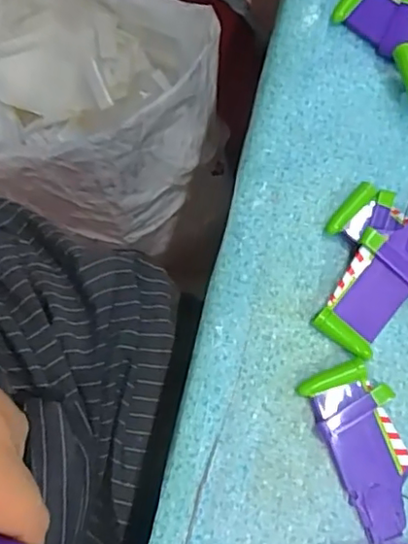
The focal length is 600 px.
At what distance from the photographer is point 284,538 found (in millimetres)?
292

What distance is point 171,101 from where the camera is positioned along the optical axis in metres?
0.74

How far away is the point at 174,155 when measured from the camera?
2.607 ft

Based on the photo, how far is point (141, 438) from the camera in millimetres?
422

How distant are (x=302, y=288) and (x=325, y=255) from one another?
2.5 cm

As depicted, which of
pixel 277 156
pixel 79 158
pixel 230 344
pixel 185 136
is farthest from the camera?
pixel 185 136

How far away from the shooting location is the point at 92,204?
789 mm

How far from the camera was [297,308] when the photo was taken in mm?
332

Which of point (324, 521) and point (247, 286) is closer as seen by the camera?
point (324, 521)

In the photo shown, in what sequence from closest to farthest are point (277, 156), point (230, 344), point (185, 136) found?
point (230, 344)
point (277, 156)
point (185, 136)

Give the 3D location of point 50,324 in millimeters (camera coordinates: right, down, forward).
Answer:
(-106, 38, 426)

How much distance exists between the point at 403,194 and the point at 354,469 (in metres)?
0.17

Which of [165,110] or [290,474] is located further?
[165,110]

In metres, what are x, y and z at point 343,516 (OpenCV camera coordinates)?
(0.072, 0.126, 0.295)

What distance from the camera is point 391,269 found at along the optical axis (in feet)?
1.05

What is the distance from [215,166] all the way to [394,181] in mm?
560

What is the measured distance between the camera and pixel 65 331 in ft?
1.41

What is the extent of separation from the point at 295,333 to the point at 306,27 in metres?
0.21

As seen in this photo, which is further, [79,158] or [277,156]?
[79,158]

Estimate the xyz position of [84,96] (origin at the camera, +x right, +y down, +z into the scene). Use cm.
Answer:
(-15.4, -22.8, 81.3)

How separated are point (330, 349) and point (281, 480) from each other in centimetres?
7.6

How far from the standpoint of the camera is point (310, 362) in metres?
0.32

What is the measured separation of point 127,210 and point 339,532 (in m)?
0.58
